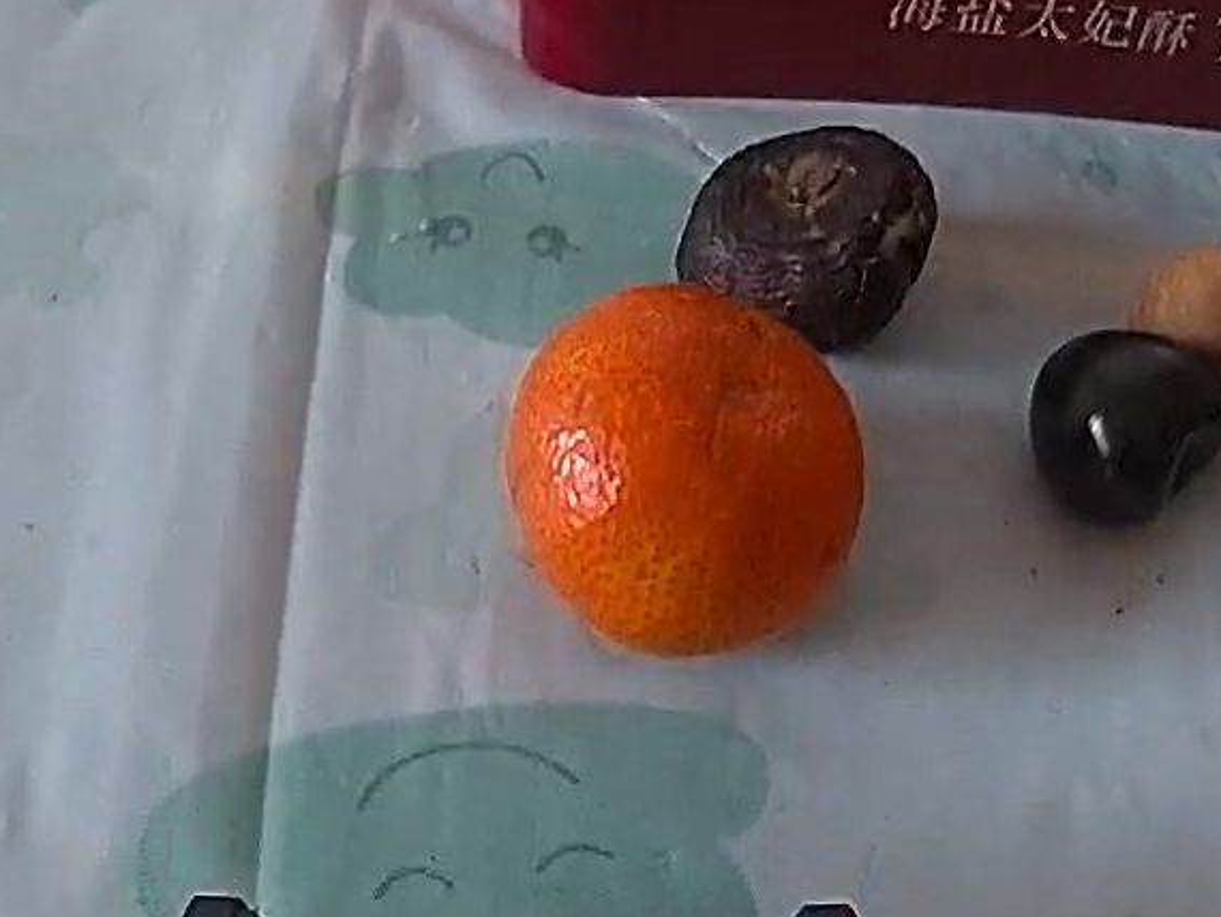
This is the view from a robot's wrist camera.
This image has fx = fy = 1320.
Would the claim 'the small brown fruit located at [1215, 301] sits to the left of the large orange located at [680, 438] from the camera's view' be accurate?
No.
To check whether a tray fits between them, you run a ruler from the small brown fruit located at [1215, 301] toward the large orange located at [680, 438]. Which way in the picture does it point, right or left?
Left.
